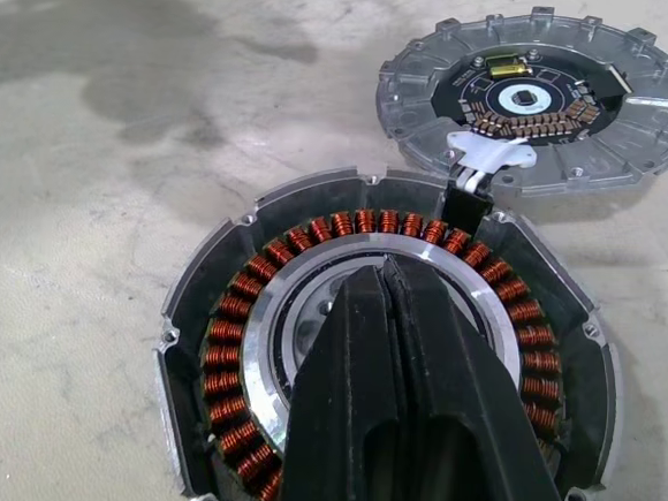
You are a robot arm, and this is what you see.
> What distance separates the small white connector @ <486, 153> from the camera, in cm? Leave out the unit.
12.2
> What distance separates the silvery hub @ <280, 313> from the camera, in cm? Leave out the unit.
10.6
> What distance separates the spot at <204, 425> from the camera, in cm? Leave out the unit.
9.7
